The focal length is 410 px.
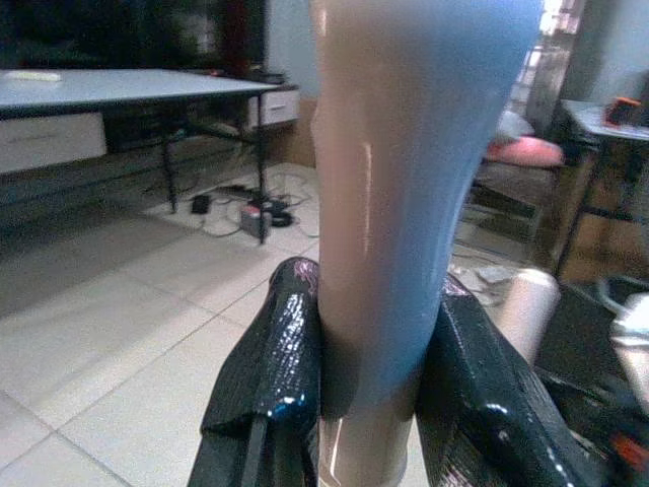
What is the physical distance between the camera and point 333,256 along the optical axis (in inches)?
2.45

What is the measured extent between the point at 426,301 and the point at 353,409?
27mm

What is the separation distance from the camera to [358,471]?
0.289 ft

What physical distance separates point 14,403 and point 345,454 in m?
1.137

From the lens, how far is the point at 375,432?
0.078 meters

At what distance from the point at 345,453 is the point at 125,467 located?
92.5cm

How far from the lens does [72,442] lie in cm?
85.0

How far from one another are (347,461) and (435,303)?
0.044 metres

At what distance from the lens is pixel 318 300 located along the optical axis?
70 millimetres

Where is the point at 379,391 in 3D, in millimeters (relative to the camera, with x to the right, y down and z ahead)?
(9, 25, 71)

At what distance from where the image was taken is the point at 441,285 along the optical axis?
64 mm

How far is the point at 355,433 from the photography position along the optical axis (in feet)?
0.259

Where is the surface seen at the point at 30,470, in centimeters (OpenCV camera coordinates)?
(-57.5, 43.7, 80.0)

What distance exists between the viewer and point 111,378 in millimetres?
997

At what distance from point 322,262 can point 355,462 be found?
4.7 cm

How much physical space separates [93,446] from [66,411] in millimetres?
126

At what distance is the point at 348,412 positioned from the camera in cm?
7.6

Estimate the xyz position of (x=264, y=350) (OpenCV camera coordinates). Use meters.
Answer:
(-0.009, 0.015, 0.060)
